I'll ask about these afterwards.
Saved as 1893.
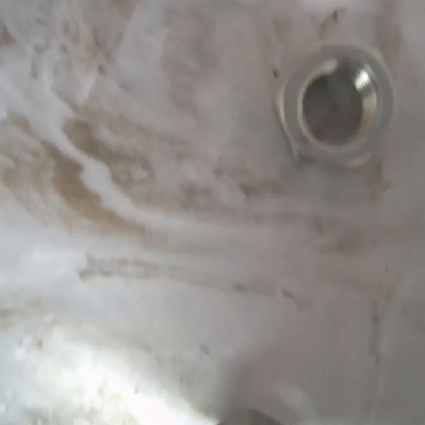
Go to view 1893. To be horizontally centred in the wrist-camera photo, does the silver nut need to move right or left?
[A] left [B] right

A

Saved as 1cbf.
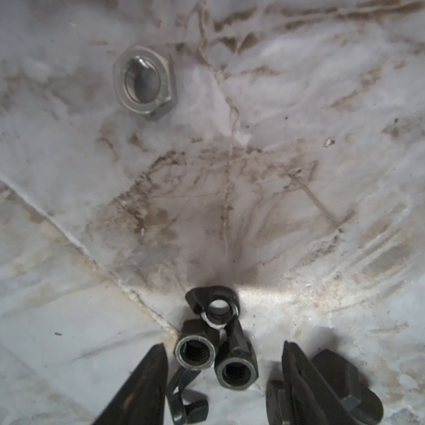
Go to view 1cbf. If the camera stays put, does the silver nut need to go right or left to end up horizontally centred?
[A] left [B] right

B

